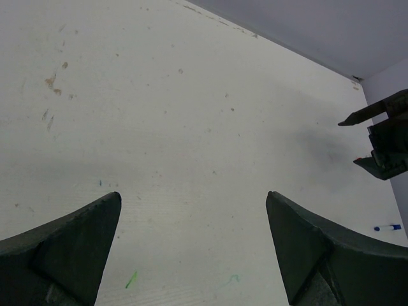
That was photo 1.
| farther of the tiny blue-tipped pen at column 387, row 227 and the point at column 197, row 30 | tiny blue-tipped pen at column 387, row 227 |
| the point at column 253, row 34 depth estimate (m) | 0.534 |
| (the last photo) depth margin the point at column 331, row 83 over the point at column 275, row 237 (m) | 0.529 |
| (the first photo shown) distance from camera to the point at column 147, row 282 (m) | 0.274 |
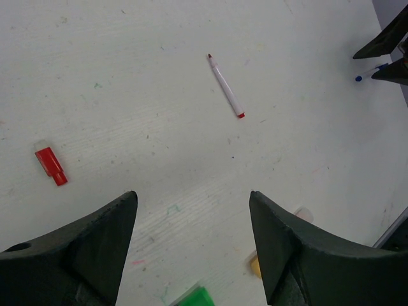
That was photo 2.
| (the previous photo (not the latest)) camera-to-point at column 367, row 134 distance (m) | 0.684 |
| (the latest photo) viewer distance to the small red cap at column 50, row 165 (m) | 0.208 |
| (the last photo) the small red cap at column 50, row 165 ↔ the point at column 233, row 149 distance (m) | 0.194 |
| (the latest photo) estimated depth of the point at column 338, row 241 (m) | 0.080 |
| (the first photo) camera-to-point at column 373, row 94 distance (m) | 0.784 |
